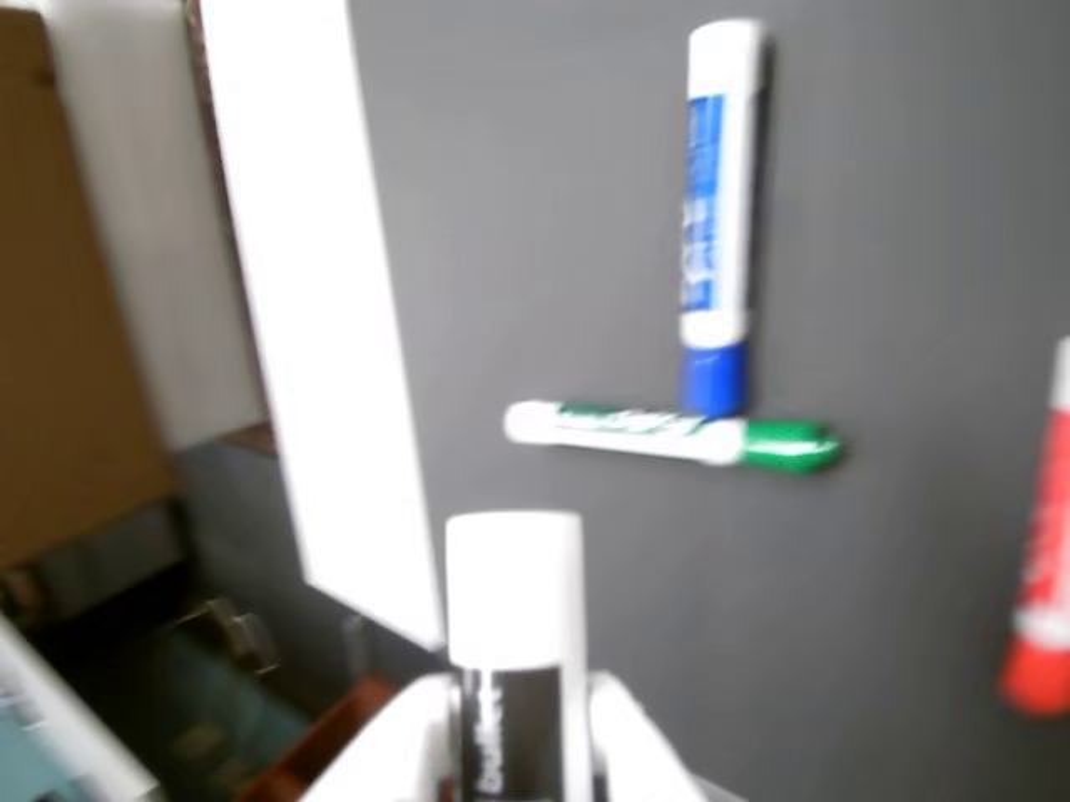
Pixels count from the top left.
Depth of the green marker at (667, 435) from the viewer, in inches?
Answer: 8.9 in
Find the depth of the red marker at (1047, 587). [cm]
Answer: 15.5 cm
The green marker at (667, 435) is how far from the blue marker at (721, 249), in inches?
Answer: 2.8 in
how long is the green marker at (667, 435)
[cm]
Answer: 15.2 cm
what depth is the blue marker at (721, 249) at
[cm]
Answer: 19.6 cm
